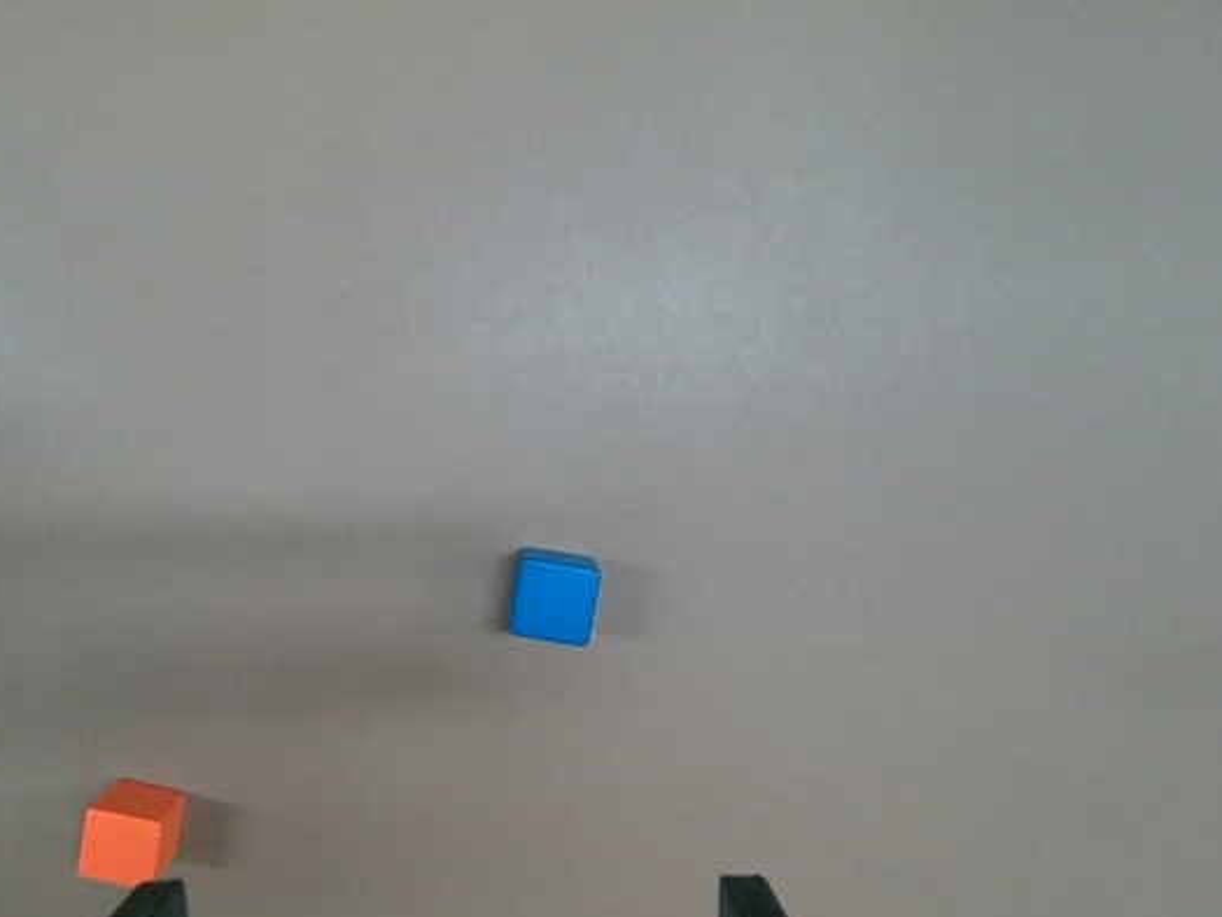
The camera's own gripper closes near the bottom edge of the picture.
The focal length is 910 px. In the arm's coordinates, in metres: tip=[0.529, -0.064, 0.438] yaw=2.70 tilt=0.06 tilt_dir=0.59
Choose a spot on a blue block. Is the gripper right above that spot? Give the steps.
Blue block: pixel (558, 593)
Spot straight below the gripper: (510, 544)
Error right in the image ~ 0.030 m
Error up in the image ~ -0.024 m
Image right, in the arm's axes = (cos(yaw), sin(yaw)) = (cos(2.70), sin(2.70)) = (-0.904, 0.427)
Image up, in the arm's axes = (-sin(yaw), cos(yaw)) = (-0.427, -0.904)
Move = error right * image right + error up * image up = 0.030 * (-0.904, 0.427) + (-0.024) * (-0.427, -0.904) = (-0.017, 0.035) m
Goal = tip + move = (0.529, -0.064) + (-0.017, 0.035) = (0.512, -0.029) m
Distance to move = sqrt((-0.017)**2 + 0.035**2) = 0.039 m
Lined up (within 0.02 m)? 0.039 >= 0.02, so no
